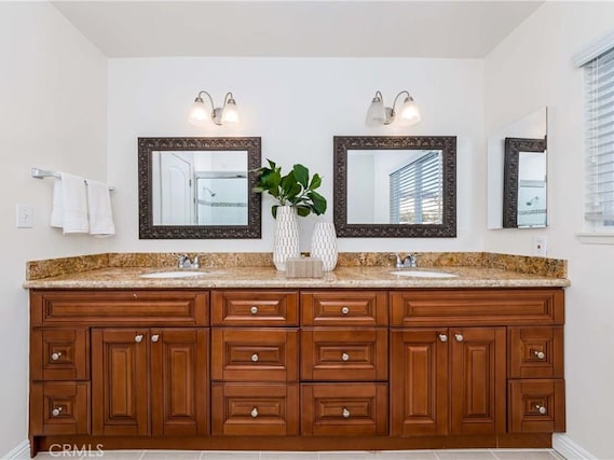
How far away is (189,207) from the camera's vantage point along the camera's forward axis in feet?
7.74

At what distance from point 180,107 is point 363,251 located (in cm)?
157

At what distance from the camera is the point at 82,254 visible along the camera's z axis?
2113 millimetres

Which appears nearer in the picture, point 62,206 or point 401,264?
point 62,206

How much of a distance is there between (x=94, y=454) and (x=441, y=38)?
9.81ft

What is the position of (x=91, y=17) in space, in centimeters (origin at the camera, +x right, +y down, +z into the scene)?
(-120, -118, 195)

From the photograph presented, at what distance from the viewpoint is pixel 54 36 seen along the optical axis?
189 cm

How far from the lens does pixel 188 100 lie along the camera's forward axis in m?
2.38

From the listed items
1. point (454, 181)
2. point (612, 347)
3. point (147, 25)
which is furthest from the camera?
point (454, 181)

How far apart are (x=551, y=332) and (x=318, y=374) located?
1.16m

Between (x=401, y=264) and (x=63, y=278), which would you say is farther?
(x=401, y=264)

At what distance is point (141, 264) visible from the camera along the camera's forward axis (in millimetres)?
2359

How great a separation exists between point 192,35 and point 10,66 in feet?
3.09

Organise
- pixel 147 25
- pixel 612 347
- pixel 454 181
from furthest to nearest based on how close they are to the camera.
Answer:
pixel 454 181, pixel 147 25, pixel 612 347

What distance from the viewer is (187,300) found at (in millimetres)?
1722

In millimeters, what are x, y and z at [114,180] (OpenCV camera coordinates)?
(-1297, -335, 2365)

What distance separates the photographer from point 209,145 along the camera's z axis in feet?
7.75

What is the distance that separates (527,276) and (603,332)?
39 cm

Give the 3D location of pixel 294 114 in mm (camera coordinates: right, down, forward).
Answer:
(-90, -779, 2405)

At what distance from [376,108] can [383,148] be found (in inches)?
11.0

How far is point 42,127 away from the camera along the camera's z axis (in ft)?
5.91

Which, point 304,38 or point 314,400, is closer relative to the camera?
point 314,400

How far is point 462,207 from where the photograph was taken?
2.46m
